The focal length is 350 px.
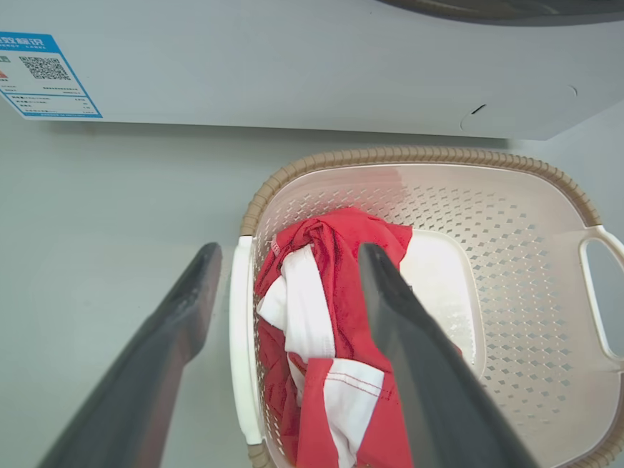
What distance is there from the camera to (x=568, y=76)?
32.8 centimetres

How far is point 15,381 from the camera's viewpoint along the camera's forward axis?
0.269 meters

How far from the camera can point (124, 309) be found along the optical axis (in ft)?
1.023

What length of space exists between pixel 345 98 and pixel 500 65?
133 millimetres

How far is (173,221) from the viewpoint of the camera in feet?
1.159

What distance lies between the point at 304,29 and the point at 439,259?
0.951ft

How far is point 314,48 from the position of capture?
0.266m

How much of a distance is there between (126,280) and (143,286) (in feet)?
0.055

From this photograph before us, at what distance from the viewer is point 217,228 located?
0.360 meters

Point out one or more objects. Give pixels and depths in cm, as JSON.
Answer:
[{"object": "crumpled red-and-white garment", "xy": [330, 241], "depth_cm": 28.2}, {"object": "white washing machine", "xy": [258, 63], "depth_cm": 27.7}, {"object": "blue label", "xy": [23, 75], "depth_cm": 24.8}]

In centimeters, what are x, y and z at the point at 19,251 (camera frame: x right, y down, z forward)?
(-27.4, 1.6, 30.1)

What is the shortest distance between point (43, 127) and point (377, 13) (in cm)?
34.0

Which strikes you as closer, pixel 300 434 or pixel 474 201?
pixel 300 434

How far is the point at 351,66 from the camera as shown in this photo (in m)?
0.289

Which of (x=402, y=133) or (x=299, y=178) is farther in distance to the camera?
(x=402, y=133)

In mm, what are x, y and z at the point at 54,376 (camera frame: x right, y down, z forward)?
(-223, 124, 278)

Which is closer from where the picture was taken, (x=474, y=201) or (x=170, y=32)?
(x=170, y=32)

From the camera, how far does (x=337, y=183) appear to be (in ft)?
0.934
